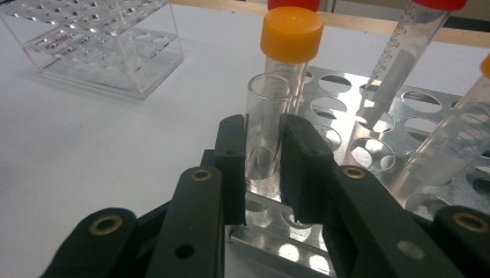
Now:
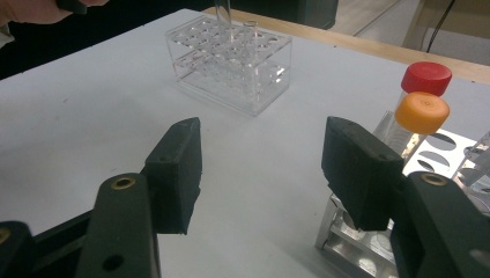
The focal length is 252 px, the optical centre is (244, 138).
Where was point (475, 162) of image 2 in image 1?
[373, 100]
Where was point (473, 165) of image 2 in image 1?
[372, 103]
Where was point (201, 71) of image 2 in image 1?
[65, 53]
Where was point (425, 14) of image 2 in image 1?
out of view
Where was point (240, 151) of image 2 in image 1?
[125, 144]
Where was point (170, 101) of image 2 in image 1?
[28, 98]
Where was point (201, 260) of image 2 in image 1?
out of view
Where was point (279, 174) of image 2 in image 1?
[175, 162]
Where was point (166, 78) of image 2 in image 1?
[24, 70]
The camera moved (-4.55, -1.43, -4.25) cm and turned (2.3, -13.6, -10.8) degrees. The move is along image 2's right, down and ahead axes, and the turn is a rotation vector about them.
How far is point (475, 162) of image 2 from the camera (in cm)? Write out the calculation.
In image 1: (373, 100)
Lens distortion: small
Without the rotation = (373, 100) rotated by (-2.3, 13.6, 10.8) degrees = (465, 140)
Shift in y = 140 - 162 = -22 px
Pixels from centre = 140 - 138 = 2 px
Depth = (focal length * move down - pixels from centre * move ahead) / shift = (252 * (-1.43) - 2 * (-4.25)) / (-22) = (-360.36 - (-8.5)) / (-22) = -351.86 / (-22) = 16.0 cm
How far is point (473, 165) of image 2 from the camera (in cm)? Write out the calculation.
In image 1: (372, 103)
Lens distortion: small
Without the rotation = (372, 103) rotated by (-2.3, 13.6, 10.8) degrees = (463, 143)
Shift in y = 143 - 165 = -22 px
Pixels from centre = 143 - 138 = 5 px
Depth = (focal length * move down - pixels from centre * move ahead) / shift = (252 * (-1.43) - 5 * (-4.25)) / (-22) = (-360.36 - (-21.25)) / (-22) = -339.11 / (-22) = 15.4 cm
